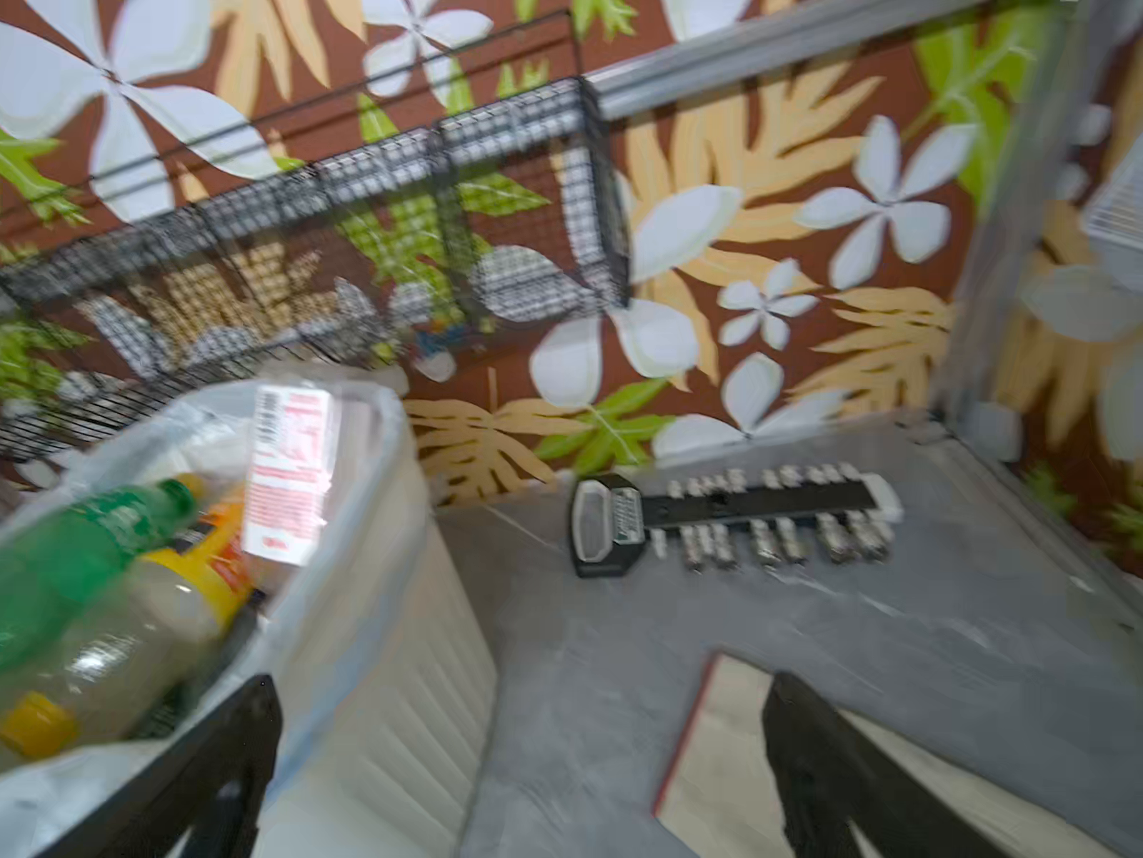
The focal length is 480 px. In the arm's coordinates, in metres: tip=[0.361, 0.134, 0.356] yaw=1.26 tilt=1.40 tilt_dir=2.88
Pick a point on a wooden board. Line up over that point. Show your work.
Wooden board: pixel (723, 764)
Going straight down, the gripper lands: below the image
Gap right in the image ≈ 0.065 m
Gap up in the image ≈ 0.098 m
Image right, in the arm's axes = (cos(yaw), sin(yaw)) = (cos(1.26), sin(1.26)) = (0.306, 0.952)
Image up, in the arm's axes = (-sin(yaw), cos(yaw)) = (-0.952, 0.306)
Move = gap right · image right + gap up · image up = 0.065 · (0.306, 0.952) + 0.098 · (-0.952, 0.306) = (-0.073, 0.092) m
Goal = tip + move = (0.361, 0.134) + (-0.073, 0.092) = (0.288, 0.226) m
Length of the move = √((-0.073)² + 0.092²) = 0.117 m
Lined up before moving (within 0.02 m)? 0.117 ≥ 0.02, so no
